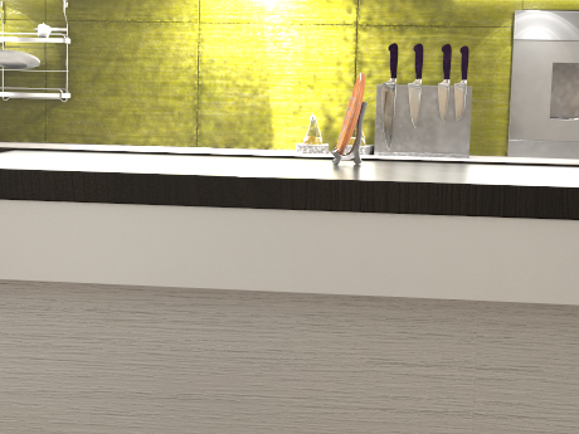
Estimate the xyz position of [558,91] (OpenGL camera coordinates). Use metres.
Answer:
(0.86, 0.40, -3.61)

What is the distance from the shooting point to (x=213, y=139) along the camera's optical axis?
12.2ft

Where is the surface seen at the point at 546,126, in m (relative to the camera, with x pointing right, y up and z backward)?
(0.82, 0.29, -3.62)

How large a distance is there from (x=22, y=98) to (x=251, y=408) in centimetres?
196

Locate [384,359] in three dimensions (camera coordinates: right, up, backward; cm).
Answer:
(18, -27, -212)

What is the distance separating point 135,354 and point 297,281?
0.43 m

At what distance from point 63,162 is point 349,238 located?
63 centimetres

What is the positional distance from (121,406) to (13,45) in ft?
6.33

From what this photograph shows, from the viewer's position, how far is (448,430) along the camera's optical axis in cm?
213

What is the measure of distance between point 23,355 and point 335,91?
1.78 metres

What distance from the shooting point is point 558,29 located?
11.8 ft

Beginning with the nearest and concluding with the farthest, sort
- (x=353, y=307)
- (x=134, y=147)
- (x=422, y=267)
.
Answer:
(x=422, y=267)
(x=353, y=307)
(x=134, y=147)

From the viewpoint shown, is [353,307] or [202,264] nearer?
[202,264]

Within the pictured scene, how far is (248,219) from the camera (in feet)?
6.24

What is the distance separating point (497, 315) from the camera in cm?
210

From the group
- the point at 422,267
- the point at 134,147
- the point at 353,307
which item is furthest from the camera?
the point at 134,147

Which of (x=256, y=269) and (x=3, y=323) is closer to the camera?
(x=256, y=269)

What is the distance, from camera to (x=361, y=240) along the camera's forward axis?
189 cm

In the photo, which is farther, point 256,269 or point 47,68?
point 47,68

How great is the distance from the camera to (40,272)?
6.37 feet

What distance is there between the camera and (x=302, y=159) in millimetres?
2506

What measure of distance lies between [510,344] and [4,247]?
94cm

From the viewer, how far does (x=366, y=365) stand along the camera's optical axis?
212 cm
